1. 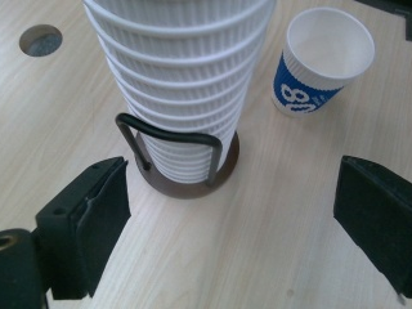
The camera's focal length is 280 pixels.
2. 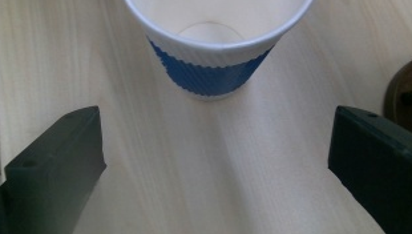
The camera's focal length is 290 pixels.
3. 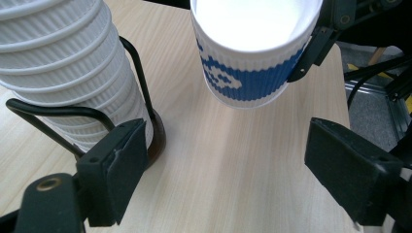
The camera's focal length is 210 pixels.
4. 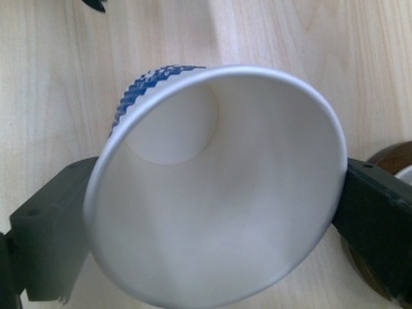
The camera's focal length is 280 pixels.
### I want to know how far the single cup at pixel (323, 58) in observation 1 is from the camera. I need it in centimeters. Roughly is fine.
28

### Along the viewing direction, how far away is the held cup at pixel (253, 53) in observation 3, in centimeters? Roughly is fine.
9

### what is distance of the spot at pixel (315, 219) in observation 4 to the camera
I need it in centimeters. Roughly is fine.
10

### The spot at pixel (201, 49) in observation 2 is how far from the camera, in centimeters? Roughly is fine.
10

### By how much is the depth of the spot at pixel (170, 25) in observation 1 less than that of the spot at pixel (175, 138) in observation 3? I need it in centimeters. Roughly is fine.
18

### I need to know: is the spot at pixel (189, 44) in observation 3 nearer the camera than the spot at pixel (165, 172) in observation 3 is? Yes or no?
No.

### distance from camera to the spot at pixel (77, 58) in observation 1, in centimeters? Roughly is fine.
33

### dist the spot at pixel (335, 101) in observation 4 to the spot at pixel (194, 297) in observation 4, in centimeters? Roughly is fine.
16

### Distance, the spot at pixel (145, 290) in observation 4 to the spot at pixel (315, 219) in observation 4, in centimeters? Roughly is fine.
6

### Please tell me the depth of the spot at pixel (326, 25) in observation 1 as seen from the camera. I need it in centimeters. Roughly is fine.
27

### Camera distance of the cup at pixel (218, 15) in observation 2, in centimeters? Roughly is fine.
19

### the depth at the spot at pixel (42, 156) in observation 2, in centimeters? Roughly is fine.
7

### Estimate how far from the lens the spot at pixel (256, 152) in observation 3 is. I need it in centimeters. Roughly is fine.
27

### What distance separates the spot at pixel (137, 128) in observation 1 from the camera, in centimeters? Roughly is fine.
16

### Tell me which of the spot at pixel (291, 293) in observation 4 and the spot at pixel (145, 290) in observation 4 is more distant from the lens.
spot at pixel (291, 293) in observation 4

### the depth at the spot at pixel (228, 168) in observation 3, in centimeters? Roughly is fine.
26

